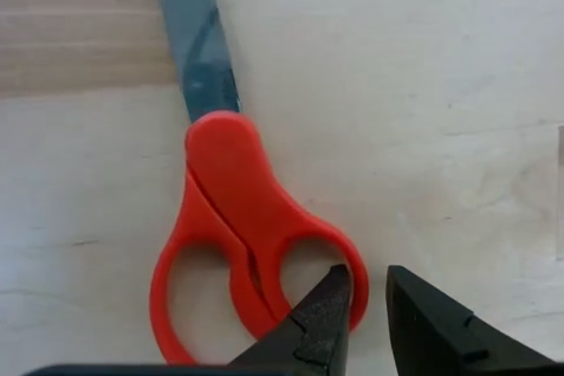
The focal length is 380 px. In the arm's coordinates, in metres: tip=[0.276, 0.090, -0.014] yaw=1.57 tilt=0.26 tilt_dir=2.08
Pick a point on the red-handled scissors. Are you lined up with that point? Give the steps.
Red-handled scissors: pixel (241, 215)
Spot straight below the gripper: (368, 282)
Offset right in the image ≈ -0.034 m
Offset up in the image ≈ 0.023 m
Image right, in the arm's axes = (cos(yaw), sin(yaw)) = (cos(1.57), sin(1.57)) = (0.001, 1.000)
Image up, in the arm's axes = (-sin(yaw), cos(yaw)) = (-1.000, 0.001)
Move = offset right × image right + offset up × image up = -0.034 × (0.001, 1.000) + 0.023 × (-1.000, 0.001) = (-0.023, -0.034) m
Goal = tip + move = (0.276, 0.090) + (-0.023, -0.034) = (0.253, 0.056) m
Distance to move = √((-0.023)² + (-0.034)²) = 0.041 m
Lined up (within 0.02 m)? 0.041 ≥ 0.02, so no
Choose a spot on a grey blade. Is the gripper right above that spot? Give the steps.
Grey blade: pixel (194, 79)
Spot straight below the gripper: (368, 282)
Offset right in the image ≈ -0.042 m
Offset up in the image ≈ 0.054 m
Image right, in the arm's axes = (cos(yaw), sin(yaw)) = (cos(1.57), sin(1.57)) = (0.001, 1.000)
Image up, in the arm's axes = (-sin(yaw), cos(yaw)) = (-1.000, 0.001)
Move = offset right × image right + offset up × image up = -0.042 × (0.001, 1.000) + 0.054 × (-1.000, 0.001) = (-0.054, -0.042) m
Goal = tip + move = (0.276, 0.090) + (-0.054, -0.042) = (0.222, 0.048) m
Distance to move = √((-0.054)² + (-0.042)²) = 0.068 m
Lined up (within 0.02 m)? 0.068 ≥ 0.02, so no
